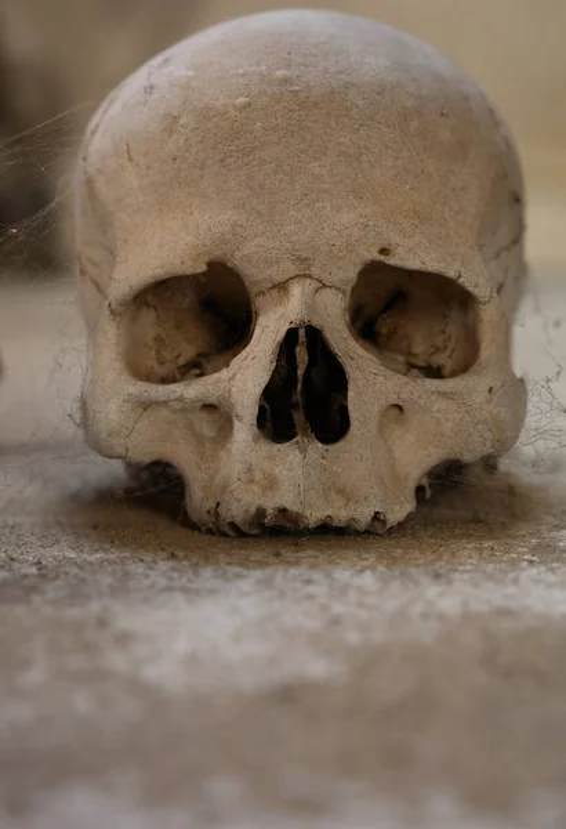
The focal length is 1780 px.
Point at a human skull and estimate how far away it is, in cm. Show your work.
Position in the image: (300, 272)
Edges: (287, 11), (312, 525)
Apparent span = √((312 − 287)² + (525 − 11)²) = 515 px
Physical span ≈ 15.5 cm
Depth = focal length × physical span / apparent span = 1780 × 15.5 / 515 = 53.6 cm
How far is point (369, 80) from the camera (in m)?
0.54
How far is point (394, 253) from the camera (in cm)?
52.9
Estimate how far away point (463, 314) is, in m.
0.56
